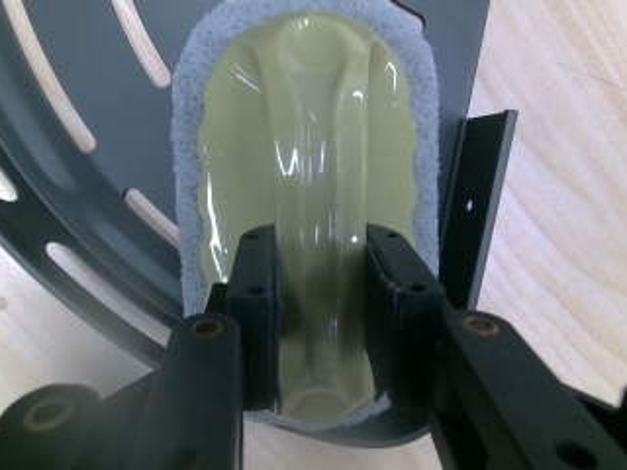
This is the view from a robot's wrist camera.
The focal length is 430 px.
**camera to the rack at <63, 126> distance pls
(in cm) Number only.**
16

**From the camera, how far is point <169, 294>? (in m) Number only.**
0.18

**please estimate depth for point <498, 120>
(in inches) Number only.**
6

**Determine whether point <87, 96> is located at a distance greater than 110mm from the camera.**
Yes

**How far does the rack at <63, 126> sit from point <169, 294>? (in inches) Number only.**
3

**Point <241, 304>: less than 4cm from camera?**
No

